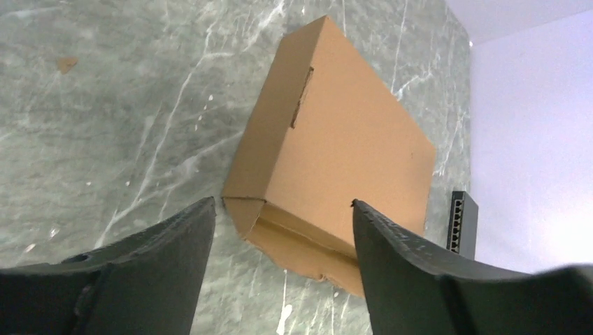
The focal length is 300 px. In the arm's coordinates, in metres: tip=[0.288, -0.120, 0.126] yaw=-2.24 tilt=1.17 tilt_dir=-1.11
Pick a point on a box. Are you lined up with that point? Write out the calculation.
Box: at (334, 146)
Going straight down, the gripper lands at: (178, 201)
Offset right in the picture ≈ 0.108 m
Offset up in the picture ≈ 0.050 m
Picture right, in the arm's axes = (cos(yaw), sin(yaw)) = (cos(-2.24), sin(-2.24)) = (-0.620, -0.784)
Picture up, in the arm's axes = (-sin(yaw), cos(yaw)) = (0.784, -0.620)
Move = offset right · picture right + offset up · picture up = 0.108 · (-0.620, -0.784) + 0.050 · (0.784, -0.620) = (-0.028, -0.116) m
New position = tip + move = (0.288, -0.120) + (-0.028, -0.116) = (0.260, -0.236) m
Distance to move = √((-0.028)² + (-0.116)²) = 0.119 m
Lined up (within 0.02 m)? 0.119 ≥ 0.02, so no
